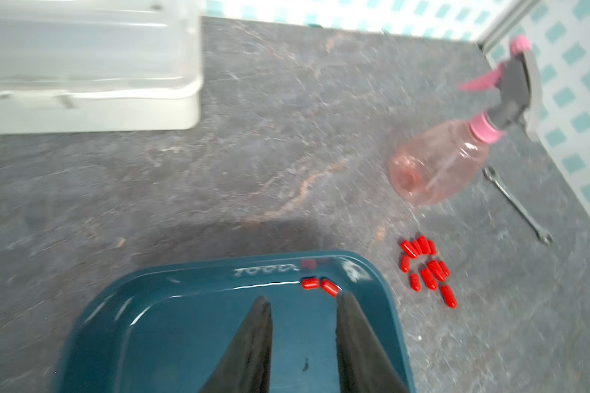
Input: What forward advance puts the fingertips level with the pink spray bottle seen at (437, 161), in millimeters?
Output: 200 millimeters
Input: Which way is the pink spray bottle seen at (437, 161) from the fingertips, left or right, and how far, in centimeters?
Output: Right: 16.2 centimeters
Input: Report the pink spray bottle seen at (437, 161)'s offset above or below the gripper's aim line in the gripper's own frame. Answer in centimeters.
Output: Down: 3.3 centimeters
